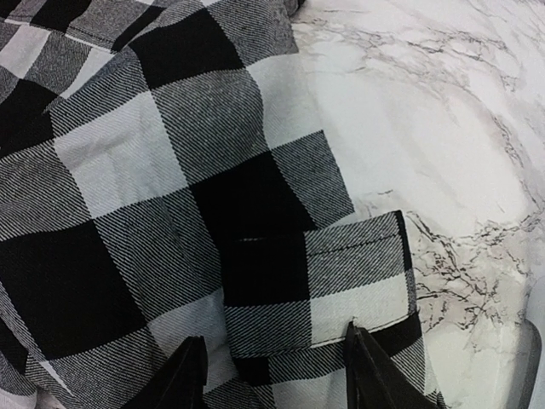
Operator: Could you estimate how far point <352, 273> is from the camera? (in inches) Leave out the unit.
Robot: 3.9
Operator: How far into the scene is point <238, 40>, counting from the camera? (in inches) Leave out the unit.
Robot: 4.4
Operator: Which is at less depth: point <71, 103> or point <308, 191>?
Robot: point <71, 103>
Operator: Is point <424, 77> nearer to the camera than point <195, 52>, or the other way round?
Robot: point <195, 52>
Operator: Please tell me the depth of point <157, 87> as seen from the camera. (in inches) Leave out the unit.
Robot: 3.8
Operator: From point <308, 191>, how far is point <71, 103>? (in inches) Leave out the unit.
Robot: 4.0
